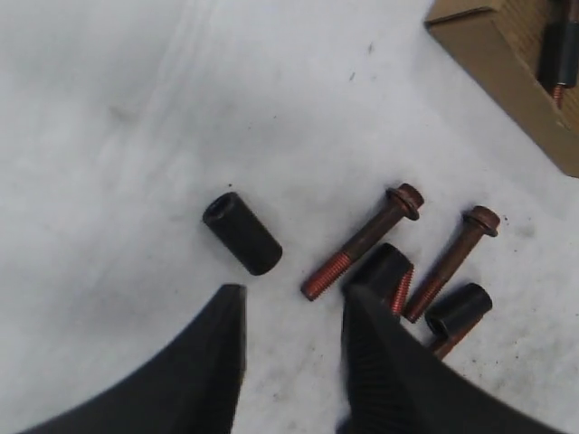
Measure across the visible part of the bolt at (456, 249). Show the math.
Actual span ≈ 6.4 cm
Edges: (410, 300), (492, 211)
Span in pixels = √((492 - 410)² + (300 - 211)²) = 121 px
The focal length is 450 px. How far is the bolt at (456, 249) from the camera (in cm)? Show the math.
Distance = focal length · actual span / span in pixels = 450 · 6.4 / 121 = 23.8 cm
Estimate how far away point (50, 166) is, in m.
0.16
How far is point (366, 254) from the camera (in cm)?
22.4
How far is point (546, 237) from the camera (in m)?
0.28
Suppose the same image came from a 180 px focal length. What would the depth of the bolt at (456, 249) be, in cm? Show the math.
Distance = focal length · actual span / span in pixels = 180 · 6.4 / 121 = 9.5 cm
